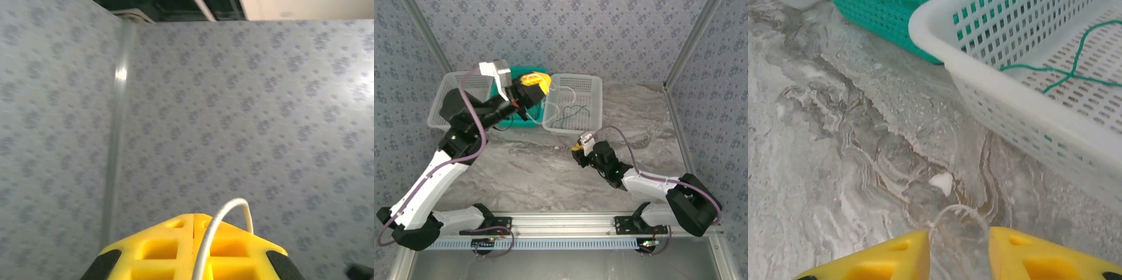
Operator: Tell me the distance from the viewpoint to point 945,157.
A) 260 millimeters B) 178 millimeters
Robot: A
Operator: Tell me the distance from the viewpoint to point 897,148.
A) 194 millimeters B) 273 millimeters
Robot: B
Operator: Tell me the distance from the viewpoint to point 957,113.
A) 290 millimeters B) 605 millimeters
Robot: A
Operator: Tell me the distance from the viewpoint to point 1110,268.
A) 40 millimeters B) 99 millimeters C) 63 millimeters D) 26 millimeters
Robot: C
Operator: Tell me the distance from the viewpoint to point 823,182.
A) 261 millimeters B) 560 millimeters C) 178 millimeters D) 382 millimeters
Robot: A
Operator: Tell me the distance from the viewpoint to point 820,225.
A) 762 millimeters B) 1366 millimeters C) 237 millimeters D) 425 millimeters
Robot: C
